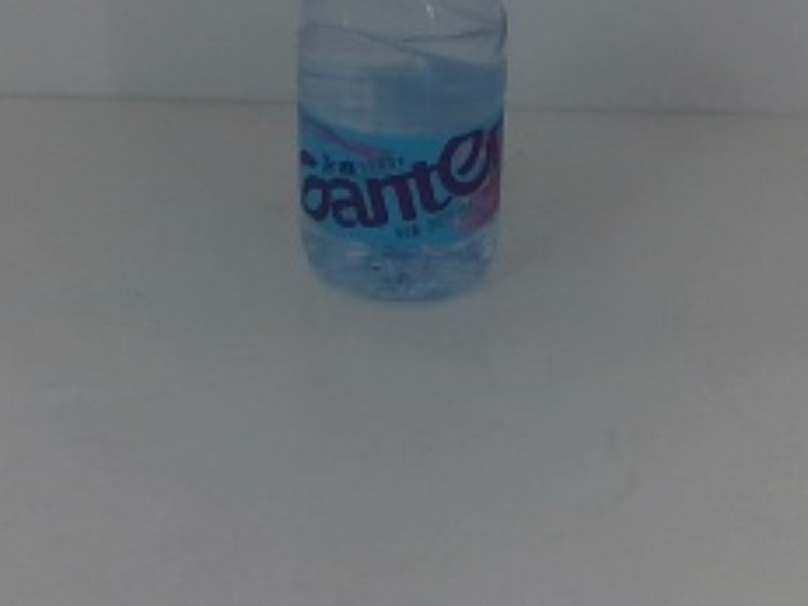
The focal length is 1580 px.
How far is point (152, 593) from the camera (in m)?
0.39
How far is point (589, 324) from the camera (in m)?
0.51
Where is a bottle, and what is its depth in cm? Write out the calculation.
Pixel: (407, 22)
Opposite edges: (302, 24), (505, 24)
Size in the image = 505 - 302 = 203 px
True size ~ 6.3 cm
Depth = focal length * true size / size in the image = 1580 * 6.3 / 203 = 49.0 cm
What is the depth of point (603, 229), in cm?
56.5
